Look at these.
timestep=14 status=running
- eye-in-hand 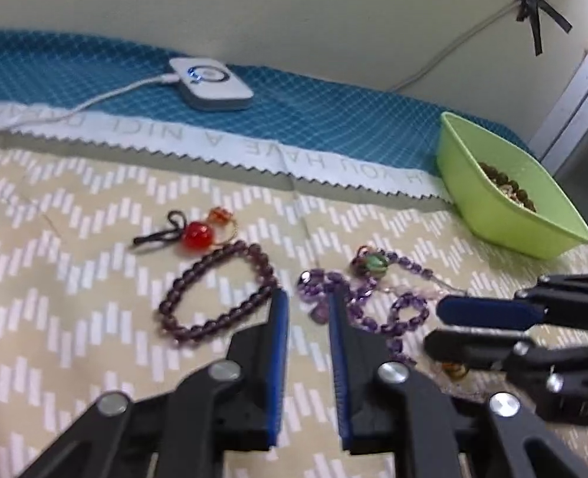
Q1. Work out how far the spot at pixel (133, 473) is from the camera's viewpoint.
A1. 57 millimeters.

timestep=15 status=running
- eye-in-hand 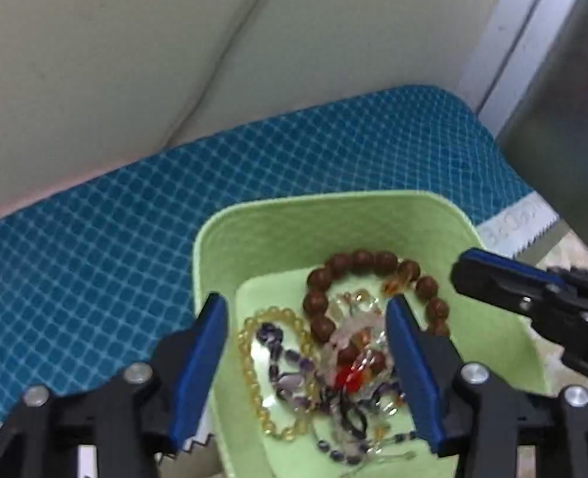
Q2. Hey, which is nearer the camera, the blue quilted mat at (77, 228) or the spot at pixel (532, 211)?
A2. The blue quilted mat at (77, 228).

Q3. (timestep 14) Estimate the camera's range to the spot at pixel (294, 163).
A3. 275 millimeters.

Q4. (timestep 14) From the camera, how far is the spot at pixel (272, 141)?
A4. 286 millimeters.

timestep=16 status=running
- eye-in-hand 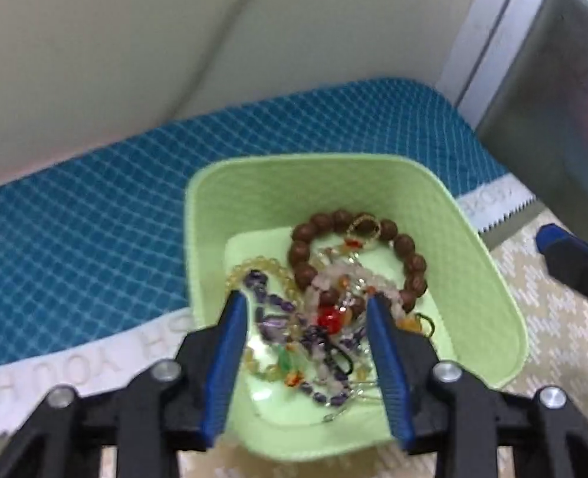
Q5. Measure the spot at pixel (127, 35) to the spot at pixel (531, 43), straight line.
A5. 463 millimeters.

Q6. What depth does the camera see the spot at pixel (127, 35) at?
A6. 209 millimeters.

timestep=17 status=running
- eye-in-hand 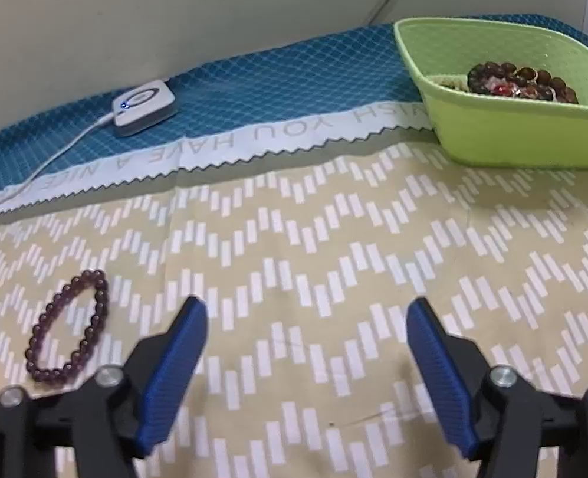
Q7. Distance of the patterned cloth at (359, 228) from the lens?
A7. 173 millimeters.

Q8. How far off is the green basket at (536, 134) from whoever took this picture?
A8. 156 millimeters.

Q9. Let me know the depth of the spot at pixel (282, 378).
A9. 130 millimeters.

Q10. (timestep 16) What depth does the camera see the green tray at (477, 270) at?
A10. 211 millimeters.

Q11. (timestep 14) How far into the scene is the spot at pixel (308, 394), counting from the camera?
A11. 154 millimeters.

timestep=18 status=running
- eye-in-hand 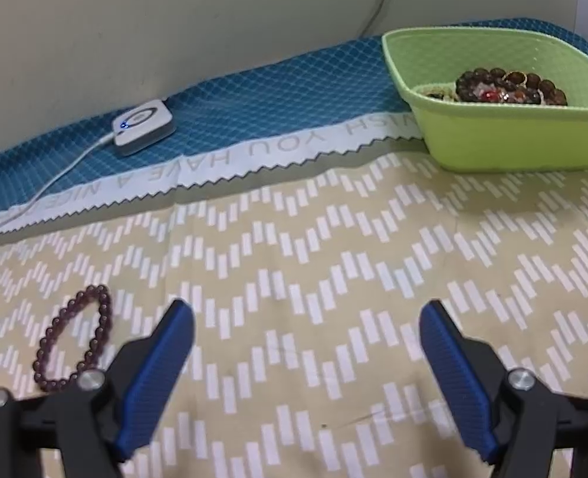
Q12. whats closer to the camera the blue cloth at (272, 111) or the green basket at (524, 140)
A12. The green basket.

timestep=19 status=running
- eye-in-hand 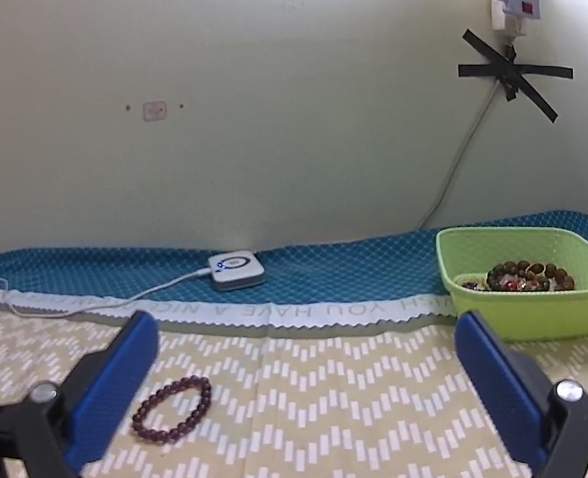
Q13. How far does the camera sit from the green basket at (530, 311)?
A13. 226 millimeters.

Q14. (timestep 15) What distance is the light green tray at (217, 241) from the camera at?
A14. 193 millimeters.

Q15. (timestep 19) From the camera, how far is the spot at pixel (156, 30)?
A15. 399 millimeters.

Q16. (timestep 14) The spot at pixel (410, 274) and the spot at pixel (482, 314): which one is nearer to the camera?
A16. The spot at pixel (482, 314).

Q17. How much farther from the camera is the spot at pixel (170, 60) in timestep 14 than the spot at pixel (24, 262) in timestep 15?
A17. 118 millimeters.

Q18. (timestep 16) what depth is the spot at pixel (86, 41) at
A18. 193 millimeters.

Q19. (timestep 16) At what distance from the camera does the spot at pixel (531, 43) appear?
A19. 346 millimeters.

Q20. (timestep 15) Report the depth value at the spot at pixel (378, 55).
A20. 317 millimeters.

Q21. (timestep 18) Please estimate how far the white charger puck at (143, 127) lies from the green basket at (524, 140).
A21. 305 millimeters.

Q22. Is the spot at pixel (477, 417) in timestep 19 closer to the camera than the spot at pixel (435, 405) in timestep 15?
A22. No.

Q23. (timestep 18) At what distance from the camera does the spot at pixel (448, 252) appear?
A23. 160 millimeters.

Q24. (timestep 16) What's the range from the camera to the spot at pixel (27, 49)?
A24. 168 millimeters.

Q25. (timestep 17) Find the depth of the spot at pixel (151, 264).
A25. 178 millimeters.

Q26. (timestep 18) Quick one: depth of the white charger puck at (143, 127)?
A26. 304 millimeters.

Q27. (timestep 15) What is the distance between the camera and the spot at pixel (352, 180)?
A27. 297 millimeters.

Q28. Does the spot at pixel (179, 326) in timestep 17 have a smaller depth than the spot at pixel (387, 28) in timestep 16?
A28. Yes.

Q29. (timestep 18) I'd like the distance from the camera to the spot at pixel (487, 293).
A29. 141 millimeters.

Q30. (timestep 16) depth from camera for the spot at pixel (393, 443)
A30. 176 millimeters.

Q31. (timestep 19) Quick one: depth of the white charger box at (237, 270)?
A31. 421 millimeters.

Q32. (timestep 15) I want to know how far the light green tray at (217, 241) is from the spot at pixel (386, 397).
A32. 128 millimeters.

